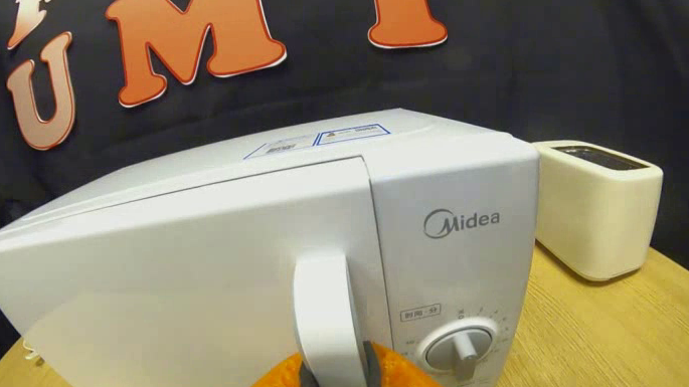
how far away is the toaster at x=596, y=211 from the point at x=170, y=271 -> They're about 0.387 meters apart.
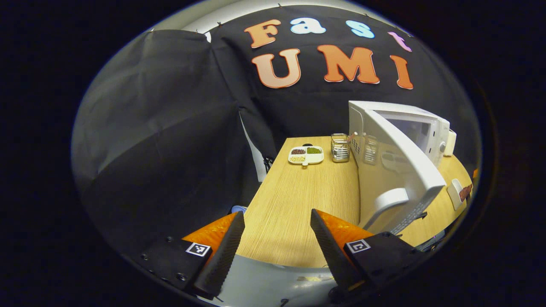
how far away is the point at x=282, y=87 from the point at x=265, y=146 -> They're about 0.531 meters apart.
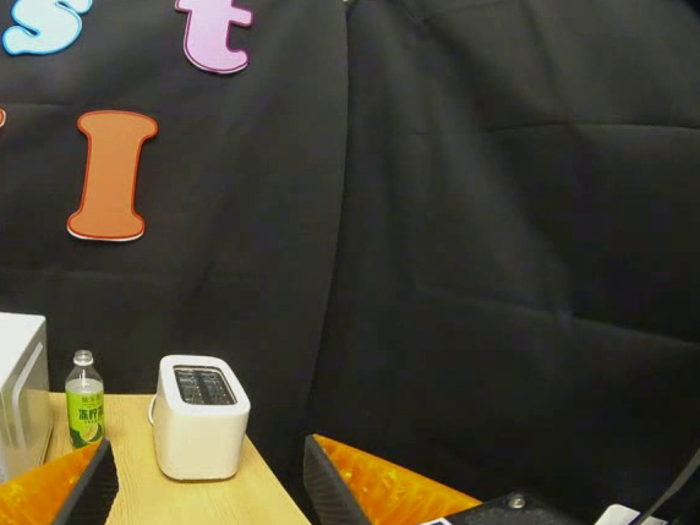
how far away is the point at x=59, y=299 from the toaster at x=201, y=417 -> They're about 0.479 meters apart.
